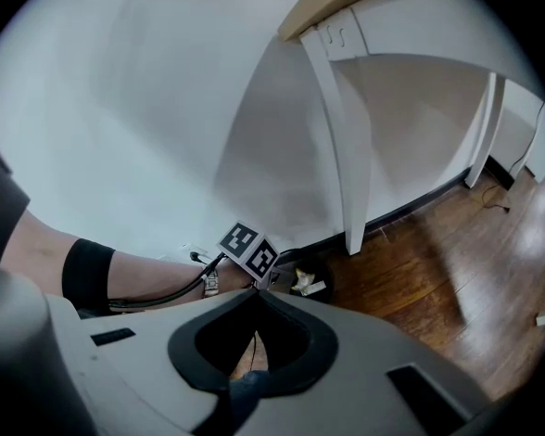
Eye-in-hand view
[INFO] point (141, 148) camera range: 21 centimeters
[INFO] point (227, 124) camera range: 22 centimeters
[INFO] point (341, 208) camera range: 46 centimeters
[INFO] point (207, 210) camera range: 37 centimeters
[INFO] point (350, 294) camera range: 52 centimeters
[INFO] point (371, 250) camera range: 58 centimeters
